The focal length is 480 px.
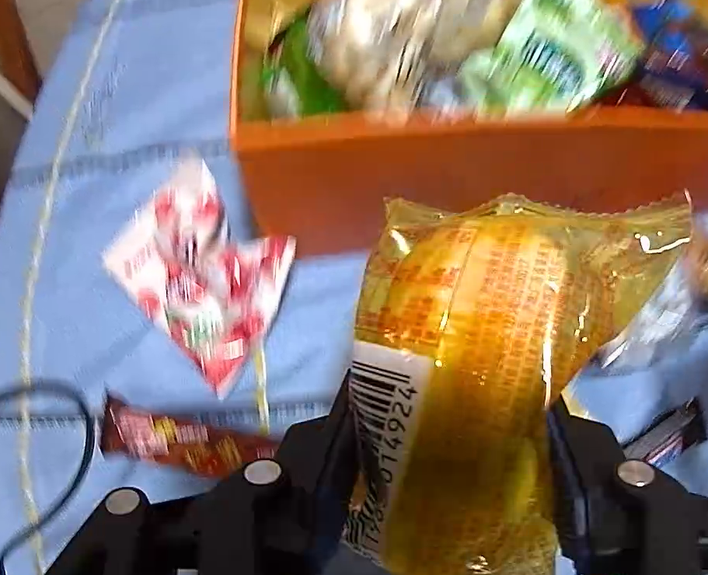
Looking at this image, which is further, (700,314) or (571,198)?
(700,314)

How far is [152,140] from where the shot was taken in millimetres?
288

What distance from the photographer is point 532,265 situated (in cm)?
8.0

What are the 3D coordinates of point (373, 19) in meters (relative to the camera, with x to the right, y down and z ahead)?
(0.004, -0.119, 0.189)

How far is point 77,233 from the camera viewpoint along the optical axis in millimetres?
267

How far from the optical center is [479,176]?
191mm

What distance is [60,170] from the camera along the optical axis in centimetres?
28.2

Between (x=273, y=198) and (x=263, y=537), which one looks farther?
(x=273, y=198)

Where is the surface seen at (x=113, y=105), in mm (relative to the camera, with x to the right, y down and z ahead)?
(-181, -126, 298)

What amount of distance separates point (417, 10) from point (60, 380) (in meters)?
0.274

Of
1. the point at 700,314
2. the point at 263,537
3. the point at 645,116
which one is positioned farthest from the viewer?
the point at 700,314

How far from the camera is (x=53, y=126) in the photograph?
294 millimetres

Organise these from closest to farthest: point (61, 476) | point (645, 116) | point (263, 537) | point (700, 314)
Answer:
1. point (263, 537)
2. point (645, 116)
3. point (61, 476)
4. point (700, 314)

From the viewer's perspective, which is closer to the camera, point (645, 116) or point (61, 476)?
point (645, 116)

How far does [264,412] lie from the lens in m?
0.236

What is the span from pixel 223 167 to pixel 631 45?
251 mm

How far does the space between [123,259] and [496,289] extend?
0.772 ft

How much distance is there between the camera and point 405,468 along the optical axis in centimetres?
8.3

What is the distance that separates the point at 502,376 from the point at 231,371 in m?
0.186

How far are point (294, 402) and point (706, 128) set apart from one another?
9.32 inches

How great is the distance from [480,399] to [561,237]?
3.4cm

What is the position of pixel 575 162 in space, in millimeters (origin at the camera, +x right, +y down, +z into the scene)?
(94, -54, 184)

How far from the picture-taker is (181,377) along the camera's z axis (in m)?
0.241
